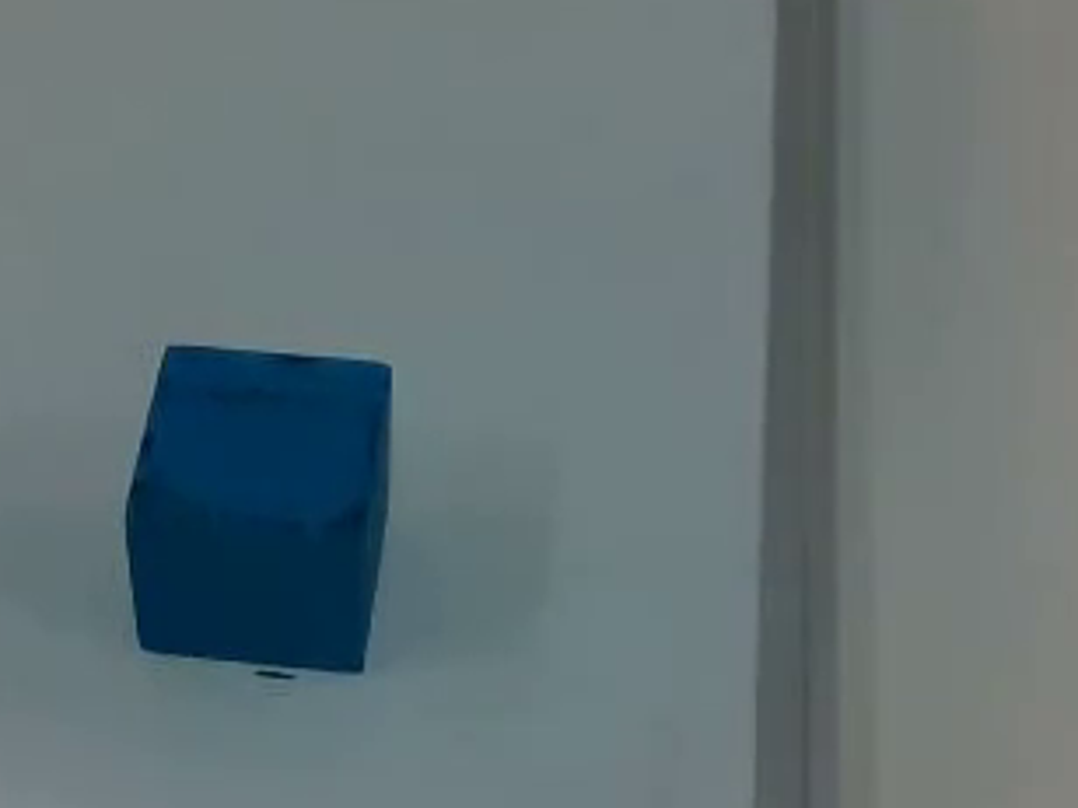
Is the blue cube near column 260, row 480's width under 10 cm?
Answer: yes
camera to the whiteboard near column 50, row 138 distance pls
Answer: roughly 59.2 cm
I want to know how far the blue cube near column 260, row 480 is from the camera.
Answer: roughly 43.9 cm
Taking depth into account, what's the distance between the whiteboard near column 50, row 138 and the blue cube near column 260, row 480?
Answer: roughly 19.2 cm
